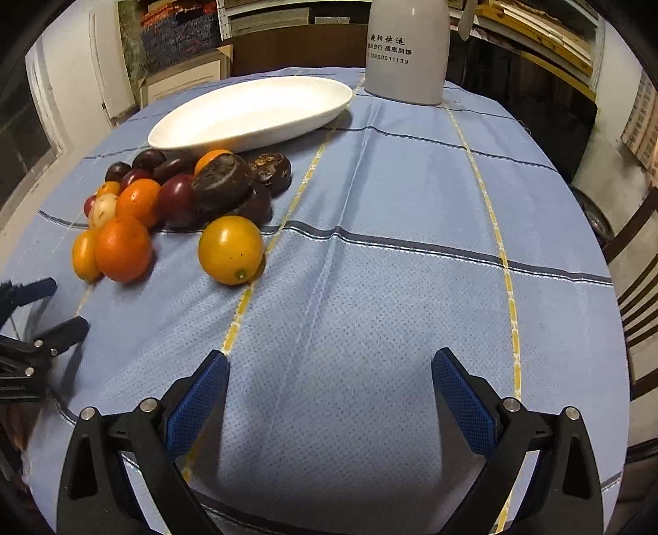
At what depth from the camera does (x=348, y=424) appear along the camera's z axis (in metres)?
0.098

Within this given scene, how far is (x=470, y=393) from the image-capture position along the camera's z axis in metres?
0.072

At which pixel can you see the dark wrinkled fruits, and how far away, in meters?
[222,185], 0.130 meters

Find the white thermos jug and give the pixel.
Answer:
(405, 49)

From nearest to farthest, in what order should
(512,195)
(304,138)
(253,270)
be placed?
1. (253,270)
2. (512,195)
3. (304,138)

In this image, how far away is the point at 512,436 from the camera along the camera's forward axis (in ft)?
0.157

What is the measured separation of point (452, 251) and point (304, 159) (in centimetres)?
15.1

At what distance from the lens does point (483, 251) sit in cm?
15.0

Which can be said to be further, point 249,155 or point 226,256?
point 249,155

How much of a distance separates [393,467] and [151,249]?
0.192 m

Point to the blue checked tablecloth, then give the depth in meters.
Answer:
(391, 288), 0.136 meters

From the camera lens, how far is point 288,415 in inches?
3.96

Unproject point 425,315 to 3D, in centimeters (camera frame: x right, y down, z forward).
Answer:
(5.0, 1.8, 12.7)

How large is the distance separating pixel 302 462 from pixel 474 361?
0.097 metres

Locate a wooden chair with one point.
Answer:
(633,288)

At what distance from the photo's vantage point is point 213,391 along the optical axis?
3.61 inches

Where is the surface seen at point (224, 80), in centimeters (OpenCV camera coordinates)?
(-28.8, -54.1, 48.1)

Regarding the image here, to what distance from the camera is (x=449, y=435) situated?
0.092 m

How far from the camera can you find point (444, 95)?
0.361 metres

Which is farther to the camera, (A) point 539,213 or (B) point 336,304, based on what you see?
(A) point 539,213

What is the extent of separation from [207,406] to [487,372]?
13.3cm
